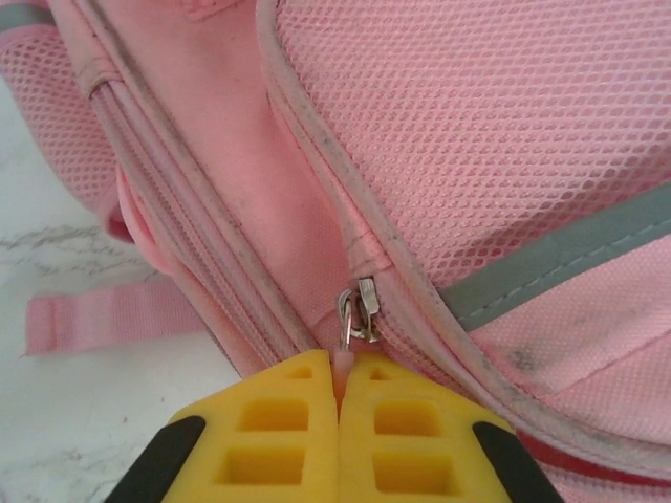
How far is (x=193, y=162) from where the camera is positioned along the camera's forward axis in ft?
0.299

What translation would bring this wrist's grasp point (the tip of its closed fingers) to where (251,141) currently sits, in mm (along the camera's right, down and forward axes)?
(-20, -55, 1)

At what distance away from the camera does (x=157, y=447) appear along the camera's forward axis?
2.22 inches

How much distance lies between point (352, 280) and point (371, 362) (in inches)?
0.70

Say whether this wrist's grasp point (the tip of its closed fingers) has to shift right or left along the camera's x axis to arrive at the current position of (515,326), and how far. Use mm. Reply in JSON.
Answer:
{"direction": "right", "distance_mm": 31}

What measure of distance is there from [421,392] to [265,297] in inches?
1.49

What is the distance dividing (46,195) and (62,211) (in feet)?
0.040

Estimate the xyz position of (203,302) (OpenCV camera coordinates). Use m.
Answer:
(-0.031, 0.013, 0.099)

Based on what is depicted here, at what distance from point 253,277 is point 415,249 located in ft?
0.117

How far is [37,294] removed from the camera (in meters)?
0.191

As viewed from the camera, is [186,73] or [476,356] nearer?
[476,356]

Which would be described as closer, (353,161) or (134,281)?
(353,161)

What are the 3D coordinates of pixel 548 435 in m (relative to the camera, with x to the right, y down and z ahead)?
(0.041, 0.035, 0.076)

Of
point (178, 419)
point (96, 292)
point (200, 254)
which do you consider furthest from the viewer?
point (96, 292)

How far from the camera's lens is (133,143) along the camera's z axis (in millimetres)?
94

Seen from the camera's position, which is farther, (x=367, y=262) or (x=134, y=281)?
(x=134, y=281)

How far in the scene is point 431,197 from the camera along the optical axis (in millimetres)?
74

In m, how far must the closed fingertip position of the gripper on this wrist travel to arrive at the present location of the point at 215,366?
0.104

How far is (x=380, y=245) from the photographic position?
7.8 cm

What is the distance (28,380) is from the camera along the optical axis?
7.22 inches

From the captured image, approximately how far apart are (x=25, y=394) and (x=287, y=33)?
19.6cm

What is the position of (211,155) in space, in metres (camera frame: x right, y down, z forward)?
(-0.028, -0.022, 0.093)

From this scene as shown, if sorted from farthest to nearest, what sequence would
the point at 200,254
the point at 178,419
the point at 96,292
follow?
the point at 96,292, the point at 200,254, the point at 178,419

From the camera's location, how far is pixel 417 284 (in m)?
0.073

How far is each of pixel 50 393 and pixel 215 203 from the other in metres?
0.157

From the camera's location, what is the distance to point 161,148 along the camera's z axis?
92 mm

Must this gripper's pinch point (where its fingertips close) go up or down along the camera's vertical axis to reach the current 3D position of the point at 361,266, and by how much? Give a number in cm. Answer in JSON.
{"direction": "up", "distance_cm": 2.7}
